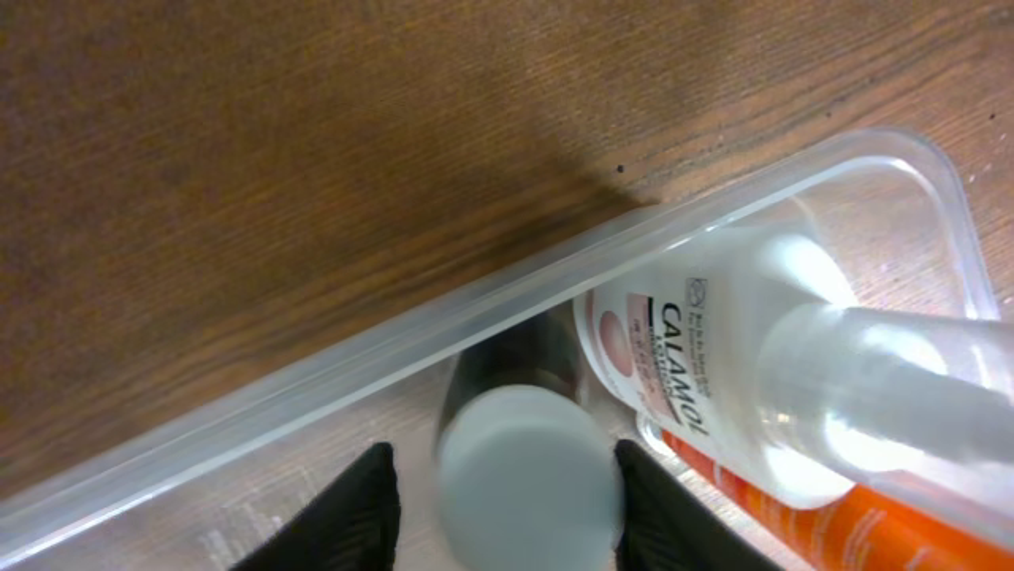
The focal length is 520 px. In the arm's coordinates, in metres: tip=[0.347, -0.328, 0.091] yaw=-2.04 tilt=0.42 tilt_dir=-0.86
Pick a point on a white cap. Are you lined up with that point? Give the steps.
White cap: pixel (529, 498)
Spot straight below the gripper: (502, 468)
Error right in the picture: about 0.003 m
Error up in the picture: about 0.001 m
Picture right, in the arm's axes = (cos(yaw), sin(yaw)) = (cos(-2.04), sin(-2.04)) = (-0.452, -0.892)
Picture up, in the arm's axes = (-sin(yaw), cos(yaw)) = (0.892, -0.452)
Move = error right * picture right + error up * picture up = 0.003 * (-0.452, -0.892) + 0.001 * (0.892, -0.452) = (0.000, -0.003) m
Goal = tip + move = (0.347, -0.328) + (0.000, -0.003) = (0.347, -0.331) m
Distance to move = sqrt(0.000^2 + (-0.003)^2) = 0.003 m
Lined up (within 0.02 m)? 0.003 < 0.02, so yes
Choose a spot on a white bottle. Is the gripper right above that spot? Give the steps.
White bottle: pixel (726, 343)
Spot straight below the gripper: (502, 468)
Error right in the picture: about 0.048 m
Error up in the picture: about 0.021 m
Picture right, in the arm's axes = (cos(yaw), sin(yaw)) = (cos(-2.04), sin(-2.04)) = (-0.452, -0.892)
Picture up, in the arm's axes = (-sin(yaw), cos(yaw)) = (0.892, -0.452)
Move = error right * picture right + error up * picture up = 0.048 * (-0.452, -0.892) + 0.021 * (0.892, -0.452) = (-0.003, -0.052) m
Goal = tip + move = (0.347, -0.328) + (-0.003, -0.052) = (0.344, -0.380) m
Distance to move = sqrt((-0.003)^2 + (-0.052)^2) = 0.052 m
Lined up (within 0.02 m)? 0.052 >= 0.02, so no
